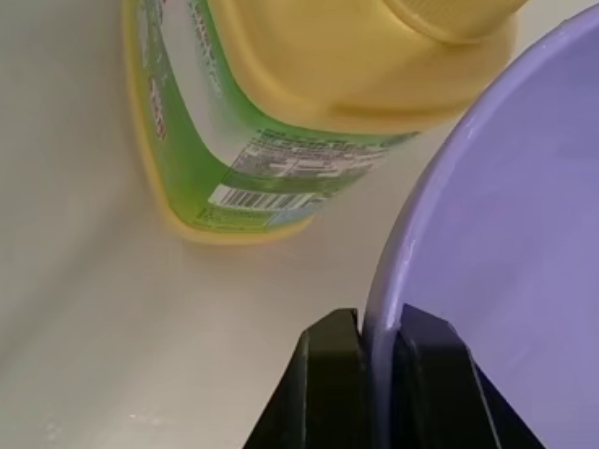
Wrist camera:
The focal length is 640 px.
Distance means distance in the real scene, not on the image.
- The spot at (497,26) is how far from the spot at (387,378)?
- around 3 in
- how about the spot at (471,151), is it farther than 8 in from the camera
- no
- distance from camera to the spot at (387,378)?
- around 3 in
